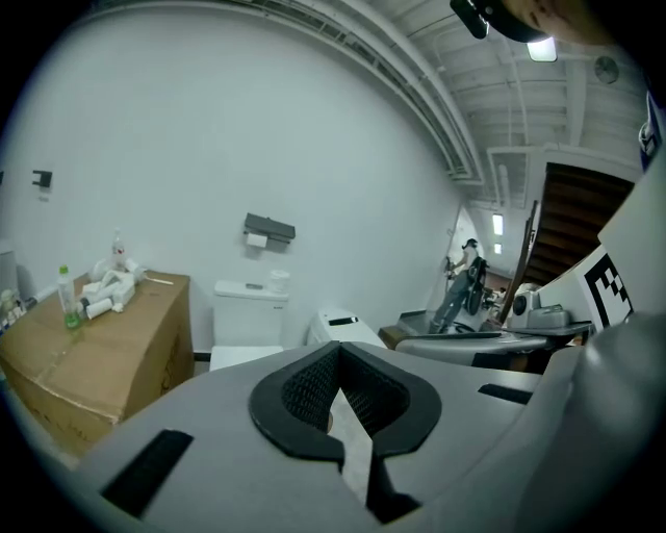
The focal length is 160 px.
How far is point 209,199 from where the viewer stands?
655mm

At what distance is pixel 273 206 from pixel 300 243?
0.931ft

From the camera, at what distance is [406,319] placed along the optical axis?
2054 millimetres

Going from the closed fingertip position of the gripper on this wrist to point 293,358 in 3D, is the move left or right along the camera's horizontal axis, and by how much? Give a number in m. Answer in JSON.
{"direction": "left", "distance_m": 0.033}

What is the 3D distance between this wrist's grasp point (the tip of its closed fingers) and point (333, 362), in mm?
22

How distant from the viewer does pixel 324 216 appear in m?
1.03

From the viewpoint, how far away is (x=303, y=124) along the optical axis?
2.501 ft

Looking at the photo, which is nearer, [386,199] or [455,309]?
[386,199]

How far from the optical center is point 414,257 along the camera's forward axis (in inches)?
69.26

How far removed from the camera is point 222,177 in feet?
2.14

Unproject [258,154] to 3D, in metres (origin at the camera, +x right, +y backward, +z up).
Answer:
(-0.431, -0.709, 0.614)

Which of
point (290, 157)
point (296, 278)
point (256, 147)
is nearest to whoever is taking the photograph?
point (256, 147)

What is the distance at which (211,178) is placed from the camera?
626mm

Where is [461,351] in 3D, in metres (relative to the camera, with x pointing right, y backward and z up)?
(0.072, -0.070, -0.049)

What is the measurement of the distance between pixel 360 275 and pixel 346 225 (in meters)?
0.46

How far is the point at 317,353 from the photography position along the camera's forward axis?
9.0cm

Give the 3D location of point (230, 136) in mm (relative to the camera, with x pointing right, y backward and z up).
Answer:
(-564, -598, 685)

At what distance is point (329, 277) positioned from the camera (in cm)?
119.3

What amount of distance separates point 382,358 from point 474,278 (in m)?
2.44

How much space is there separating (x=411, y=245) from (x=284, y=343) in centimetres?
159.6

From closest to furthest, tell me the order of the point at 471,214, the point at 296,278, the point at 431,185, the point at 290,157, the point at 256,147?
the point at 256,147 < the point at 290,157 < the point at 296,278 < the point at 431,185 < the point at 471,214

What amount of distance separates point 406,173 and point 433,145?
780 millimetres

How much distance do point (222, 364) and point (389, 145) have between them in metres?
1.86

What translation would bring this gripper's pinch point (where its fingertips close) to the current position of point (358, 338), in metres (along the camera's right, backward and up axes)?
(0.137, -0.882, -0.437)

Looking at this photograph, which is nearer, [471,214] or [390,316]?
[390,316]

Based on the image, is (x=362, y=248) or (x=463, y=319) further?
(x=463, y=319)

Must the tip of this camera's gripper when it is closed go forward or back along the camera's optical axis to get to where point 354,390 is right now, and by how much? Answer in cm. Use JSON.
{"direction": "back", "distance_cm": 2.5}
